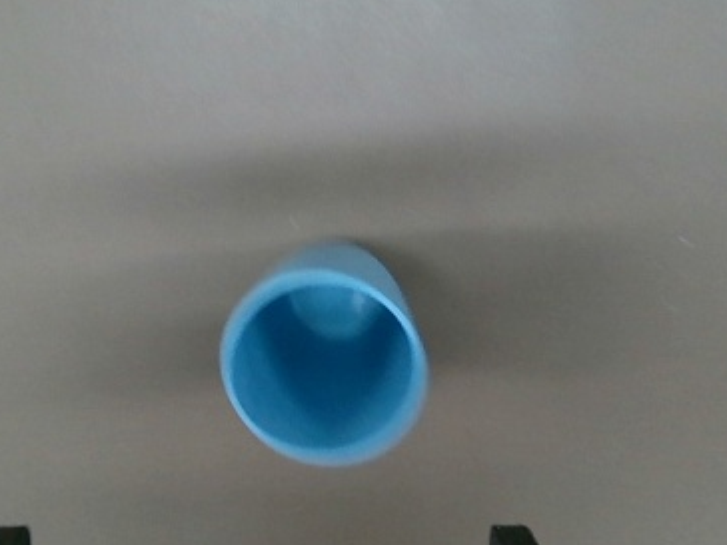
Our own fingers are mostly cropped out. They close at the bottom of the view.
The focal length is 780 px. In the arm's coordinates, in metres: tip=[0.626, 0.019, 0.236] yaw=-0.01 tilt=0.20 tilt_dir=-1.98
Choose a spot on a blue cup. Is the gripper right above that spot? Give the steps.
Blue cup: at (326, 370)
Going straight down, the gripper lands at: (325, 256)
Offset right in the image: about 0.000 m
Offset up in the image: about -0.059 m
Image right, in the arm's axes = (cos(yaw), sin(yaw)) = (cos(-0.01), sin(-0.01)) = (1.000, -0.010)
Image up, in the arm's axes = (-sin(yaw), cos(yaw)) = (0.010, 1.000)
Move = offset right * image right + offset up * image up = 0.000 * (1.000, -0.010) + (-0.059) * (0.010, 1.000) = (-0.001, -0.059) m
Goal = tip + move = (0.626, 0.019) + (-0.001, -0.059) = (0.625, -0.040) m
Length of the move = sqrt((-0.001)^2 + (-0.059)^2) = 0.059 m
Lined up (within 0.02 m)? 0.059 >= 0.02, so no
